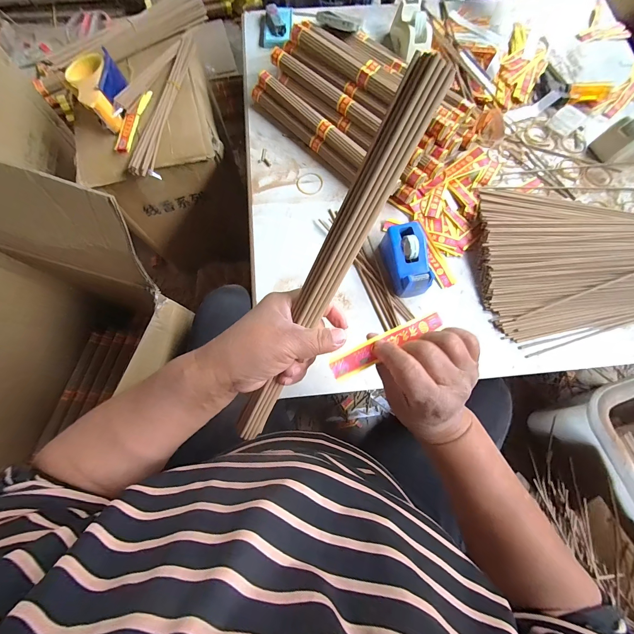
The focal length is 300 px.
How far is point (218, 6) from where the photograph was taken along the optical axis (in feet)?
3.832

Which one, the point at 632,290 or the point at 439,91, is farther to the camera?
the point at 632,290

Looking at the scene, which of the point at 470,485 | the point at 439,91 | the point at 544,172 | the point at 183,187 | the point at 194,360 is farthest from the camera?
the point at 183,187

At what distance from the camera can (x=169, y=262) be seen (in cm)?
90.1

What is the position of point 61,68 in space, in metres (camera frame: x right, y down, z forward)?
(-0.489, -0.475, 0.566)

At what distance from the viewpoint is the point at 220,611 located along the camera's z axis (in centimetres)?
14.4

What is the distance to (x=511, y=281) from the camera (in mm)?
445

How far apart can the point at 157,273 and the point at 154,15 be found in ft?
1.924

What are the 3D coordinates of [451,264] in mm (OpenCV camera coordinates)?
(213, -83, 470)

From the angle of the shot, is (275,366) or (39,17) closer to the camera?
(275,366)

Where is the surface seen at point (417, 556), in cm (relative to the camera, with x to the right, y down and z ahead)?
(6.6, 15.8, 19.5)

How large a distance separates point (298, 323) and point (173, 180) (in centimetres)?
53.1

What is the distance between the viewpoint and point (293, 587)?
163 millimetres

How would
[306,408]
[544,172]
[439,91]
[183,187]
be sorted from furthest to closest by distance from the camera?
1. [306,408]
2. [183,187]
3. [544,172]
4. [439,91]

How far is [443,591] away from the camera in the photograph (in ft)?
0.597

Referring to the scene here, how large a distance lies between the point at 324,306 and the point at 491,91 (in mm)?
607

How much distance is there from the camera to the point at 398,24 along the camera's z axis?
1.898 ft

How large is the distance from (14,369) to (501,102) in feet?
3.525

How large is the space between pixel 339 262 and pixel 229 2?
1.585 m

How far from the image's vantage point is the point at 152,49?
24.82 inches

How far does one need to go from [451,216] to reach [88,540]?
556 mm

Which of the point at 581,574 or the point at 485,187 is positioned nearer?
the point at 581,574

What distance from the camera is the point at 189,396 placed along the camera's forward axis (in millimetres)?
231
